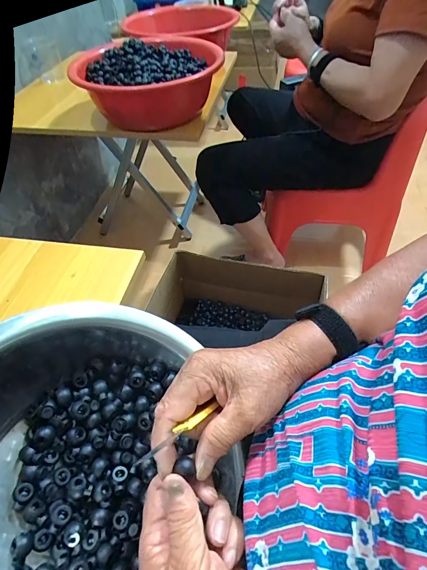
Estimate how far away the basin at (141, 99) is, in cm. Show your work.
Edges: (67, 76), (224, 60)
Actual span: about 36.3 cm
Apparent span = sqrt((224 - 67)^2 + (76 - 60)^2) = 158 px
Focal length: about 330 px
Distance = focal length * actual span / apparent span = 330 * 36.3 / 158 = 75.8 cm
